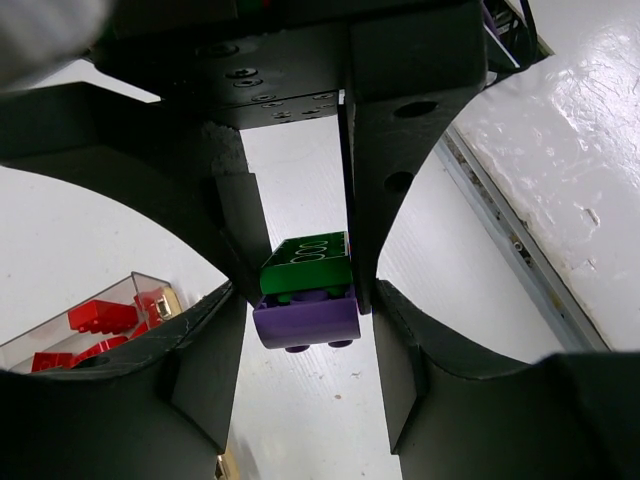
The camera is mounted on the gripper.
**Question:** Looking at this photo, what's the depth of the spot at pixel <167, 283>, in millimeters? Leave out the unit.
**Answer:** 439

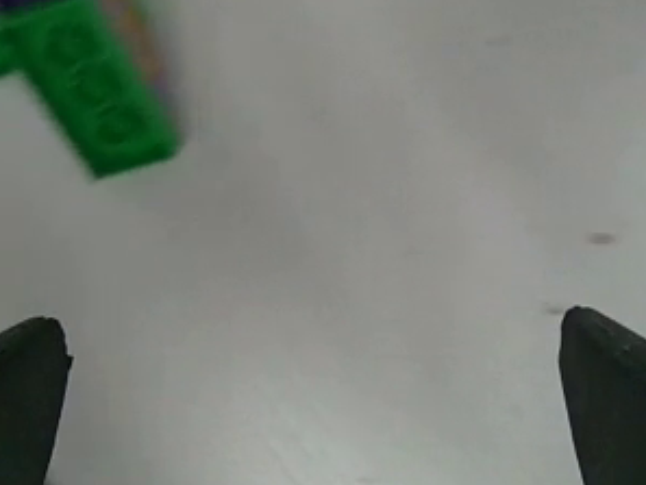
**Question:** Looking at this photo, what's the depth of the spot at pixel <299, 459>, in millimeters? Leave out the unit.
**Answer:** 297

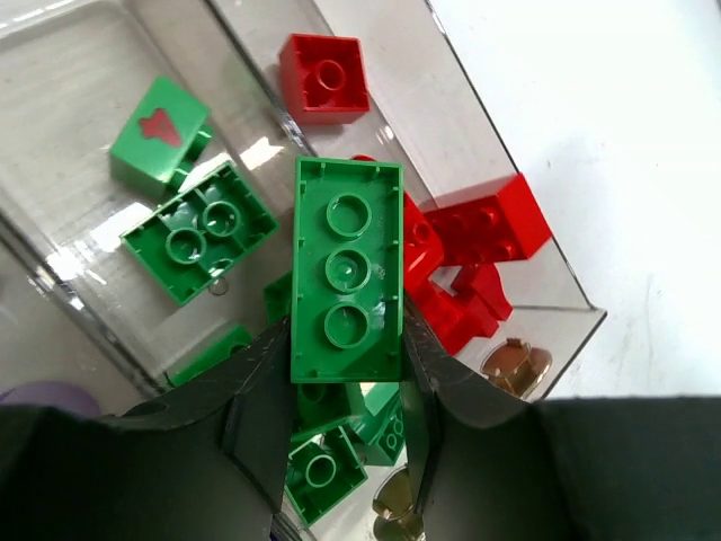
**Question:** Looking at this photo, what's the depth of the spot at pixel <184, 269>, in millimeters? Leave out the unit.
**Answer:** 156

